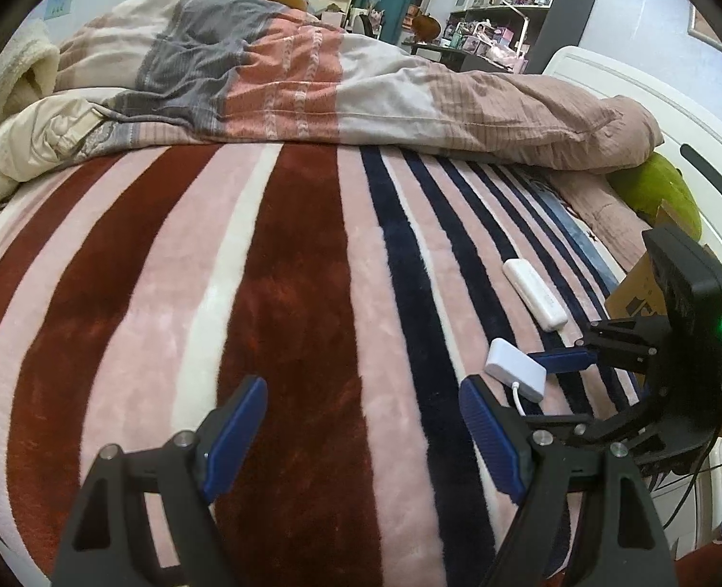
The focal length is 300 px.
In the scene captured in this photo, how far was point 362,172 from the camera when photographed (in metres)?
0.336

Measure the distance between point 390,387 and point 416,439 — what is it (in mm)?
33

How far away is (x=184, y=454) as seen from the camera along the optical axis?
0.061m

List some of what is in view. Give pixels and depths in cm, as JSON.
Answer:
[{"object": "adapter", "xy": [514, 367], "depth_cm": 17.7}]

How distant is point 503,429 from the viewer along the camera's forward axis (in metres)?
0.078

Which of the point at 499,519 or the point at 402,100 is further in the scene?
the point at 402,100

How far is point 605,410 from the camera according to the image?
18.2 centimetres

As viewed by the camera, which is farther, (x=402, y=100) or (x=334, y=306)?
(x=402, y=100)

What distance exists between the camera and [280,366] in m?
0.150

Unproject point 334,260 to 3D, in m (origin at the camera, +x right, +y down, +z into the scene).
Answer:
(-0.020, -0.025, 0.217)

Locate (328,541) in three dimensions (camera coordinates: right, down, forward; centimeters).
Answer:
(-1.5, 11.0, 9.6)

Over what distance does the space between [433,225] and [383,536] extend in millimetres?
270

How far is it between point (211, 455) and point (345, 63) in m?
0.487

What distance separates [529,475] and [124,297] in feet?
0.733

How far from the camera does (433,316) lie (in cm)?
20.5

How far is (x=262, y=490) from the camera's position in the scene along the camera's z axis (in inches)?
4.13

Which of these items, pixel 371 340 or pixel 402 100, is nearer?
pixel 371 340

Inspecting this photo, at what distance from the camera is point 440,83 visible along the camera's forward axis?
1.253ft
